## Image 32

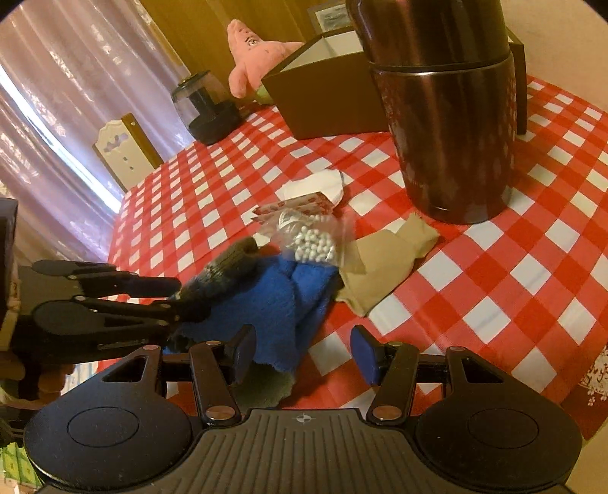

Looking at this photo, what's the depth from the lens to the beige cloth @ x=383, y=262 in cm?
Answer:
21.9 centimeters
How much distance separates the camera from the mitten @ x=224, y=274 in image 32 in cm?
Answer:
22.7 centimeters
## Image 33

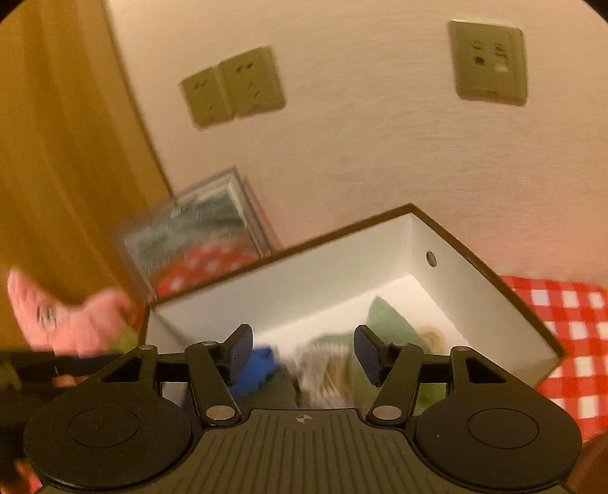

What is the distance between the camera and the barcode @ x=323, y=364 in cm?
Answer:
26.2 centimeters
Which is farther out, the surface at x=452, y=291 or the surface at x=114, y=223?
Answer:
the surface at x=114, y=223
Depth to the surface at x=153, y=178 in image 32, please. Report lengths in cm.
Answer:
63.1 centimeters
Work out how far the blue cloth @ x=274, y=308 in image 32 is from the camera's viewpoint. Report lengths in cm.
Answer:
21.1 centimeters
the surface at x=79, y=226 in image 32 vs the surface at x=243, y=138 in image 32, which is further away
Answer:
the surface at x=79, y=226 in image 32
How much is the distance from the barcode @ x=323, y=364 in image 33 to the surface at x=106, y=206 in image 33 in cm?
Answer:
43.3 centimeters
